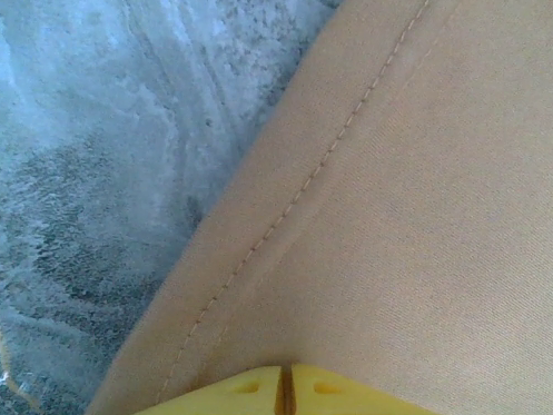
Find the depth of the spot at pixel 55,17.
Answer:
6.8 centimetres
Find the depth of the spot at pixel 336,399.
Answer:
7.2 centimetres
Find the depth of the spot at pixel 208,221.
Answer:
8.0 centimetres
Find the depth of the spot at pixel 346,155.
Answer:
8.3 centimetres
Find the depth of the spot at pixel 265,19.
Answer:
7.6 centimetres
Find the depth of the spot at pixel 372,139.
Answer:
8.4 centimetres
